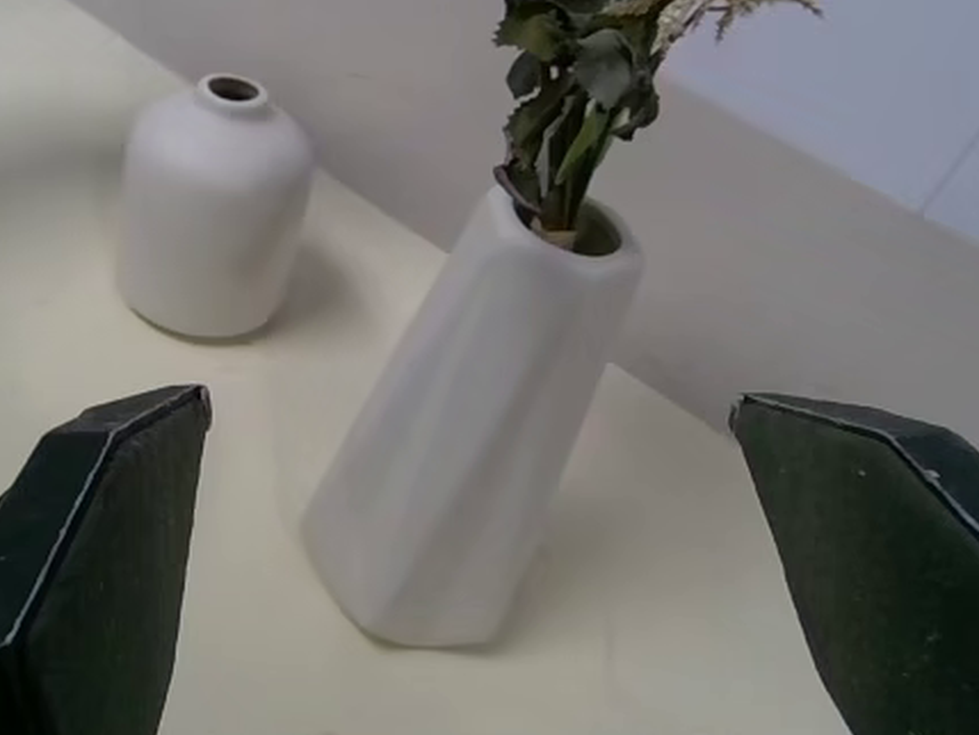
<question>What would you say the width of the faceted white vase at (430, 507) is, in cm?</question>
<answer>Approximately 5.9 centimetres.</answer>
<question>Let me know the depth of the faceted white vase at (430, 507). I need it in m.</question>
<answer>Approximately 0.268 metres.</answer>
